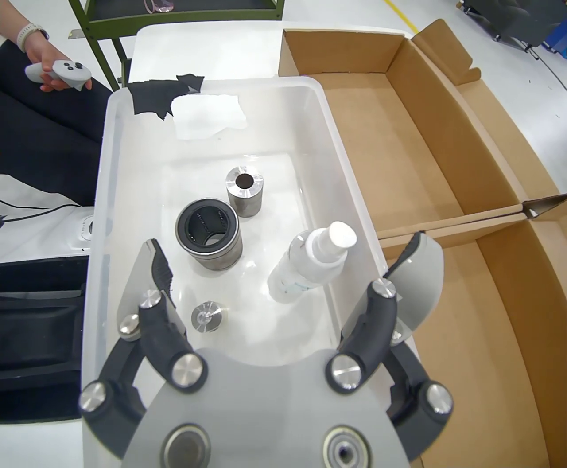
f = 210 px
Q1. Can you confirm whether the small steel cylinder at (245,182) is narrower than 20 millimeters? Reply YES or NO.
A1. NO

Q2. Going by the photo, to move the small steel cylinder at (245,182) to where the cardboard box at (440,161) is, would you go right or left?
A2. right

